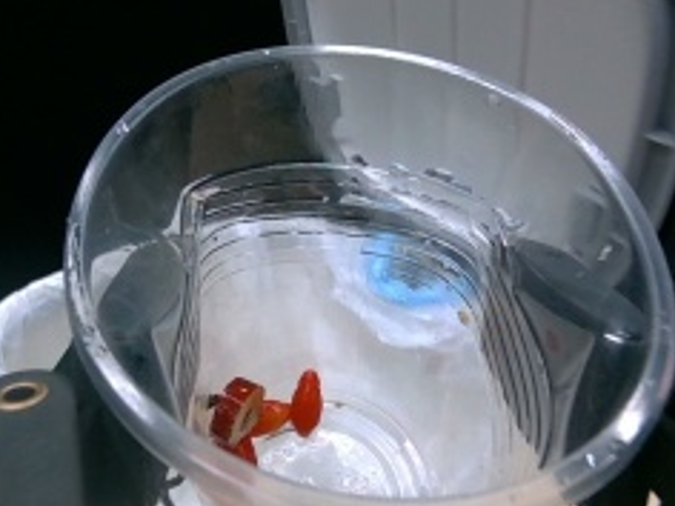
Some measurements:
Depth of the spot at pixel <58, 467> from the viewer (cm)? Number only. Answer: 5.7
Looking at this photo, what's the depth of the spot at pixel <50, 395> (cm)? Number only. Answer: 6.7
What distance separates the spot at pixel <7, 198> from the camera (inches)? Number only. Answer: 33.6
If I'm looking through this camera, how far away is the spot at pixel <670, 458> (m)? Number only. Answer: 0.075
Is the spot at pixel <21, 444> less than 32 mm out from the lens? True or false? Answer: false
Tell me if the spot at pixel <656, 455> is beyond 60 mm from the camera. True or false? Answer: true
